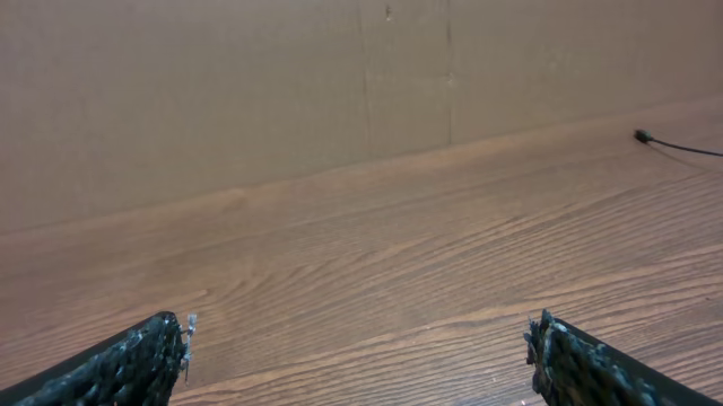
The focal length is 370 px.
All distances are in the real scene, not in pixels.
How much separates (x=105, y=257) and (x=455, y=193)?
1.529 ft

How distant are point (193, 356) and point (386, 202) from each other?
0.962ft

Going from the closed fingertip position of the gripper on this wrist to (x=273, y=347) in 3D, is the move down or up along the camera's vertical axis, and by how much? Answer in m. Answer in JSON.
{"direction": "down", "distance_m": 0.088}

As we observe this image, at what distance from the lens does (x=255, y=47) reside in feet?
1.735

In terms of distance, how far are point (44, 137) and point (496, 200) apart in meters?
0.633

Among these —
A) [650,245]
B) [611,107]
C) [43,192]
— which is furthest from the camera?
[611,107]

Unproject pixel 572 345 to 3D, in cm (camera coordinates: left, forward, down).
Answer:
(-4.6, 8.1, 3.1)

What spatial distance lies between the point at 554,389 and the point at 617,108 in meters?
0.802

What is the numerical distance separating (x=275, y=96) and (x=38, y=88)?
0.311 m

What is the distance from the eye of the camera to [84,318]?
1.212ft

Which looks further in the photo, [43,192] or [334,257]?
[43,192]

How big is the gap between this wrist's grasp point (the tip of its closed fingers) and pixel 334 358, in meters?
0.218

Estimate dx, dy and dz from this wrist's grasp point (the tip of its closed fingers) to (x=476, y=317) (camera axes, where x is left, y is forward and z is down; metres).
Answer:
(-0.097, 0.217, 0.063)

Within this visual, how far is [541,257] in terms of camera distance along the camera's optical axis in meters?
0.368

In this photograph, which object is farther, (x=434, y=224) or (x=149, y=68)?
(x=149, y=68)

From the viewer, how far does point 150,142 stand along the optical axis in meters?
0.550

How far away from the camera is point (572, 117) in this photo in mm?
695

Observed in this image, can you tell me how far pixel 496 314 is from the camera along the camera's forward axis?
1.027 ft

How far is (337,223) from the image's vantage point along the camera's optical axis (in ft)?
1.544

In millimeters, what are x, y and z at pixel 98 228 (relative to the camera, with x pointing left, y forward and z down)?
(391, 538, 37)

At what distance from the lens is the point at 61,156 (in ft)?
1.743

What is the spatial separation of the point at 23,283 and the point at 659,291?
67.6 centimetres

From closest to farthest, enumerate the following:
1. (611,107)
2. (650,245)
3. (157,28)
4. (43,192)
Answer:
(650,245) → (157,28) → (43,192) → (611,107)

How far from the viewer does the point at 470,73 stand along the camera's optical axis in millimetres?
616

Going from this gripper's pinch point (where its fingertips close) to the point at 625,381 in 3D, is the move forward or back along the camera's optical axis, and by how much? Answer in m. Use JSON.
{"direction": "back", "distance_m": 0.030}

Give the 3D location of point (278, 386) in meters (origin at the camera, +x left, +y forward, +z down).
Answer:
(0.064, 0.276, 0.138)

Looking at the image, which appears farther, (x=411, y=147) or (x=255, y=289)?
(x=411, y=147)
